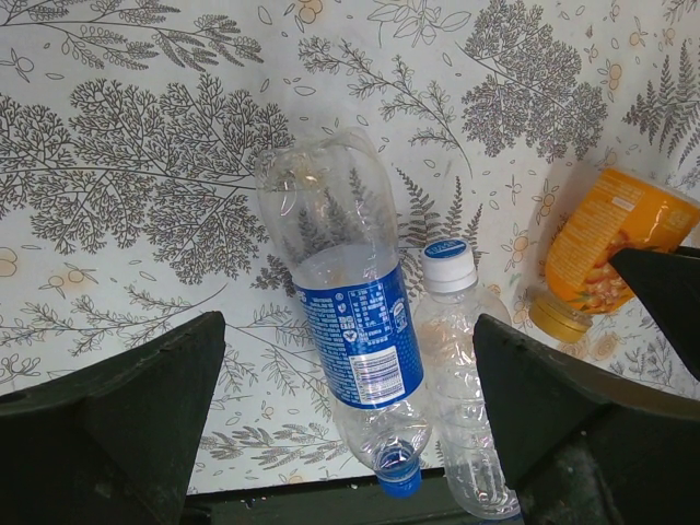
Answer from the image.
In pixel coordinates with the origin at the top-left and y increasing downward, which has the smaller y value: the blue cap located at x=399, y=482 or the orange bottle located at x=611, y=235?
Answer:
the orange bottle
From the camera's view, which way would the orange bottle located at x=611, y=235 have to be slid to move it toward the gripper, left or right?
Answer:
left
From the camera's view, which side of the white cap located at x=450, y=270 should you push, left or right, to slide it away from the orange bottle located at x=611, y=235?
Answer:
right
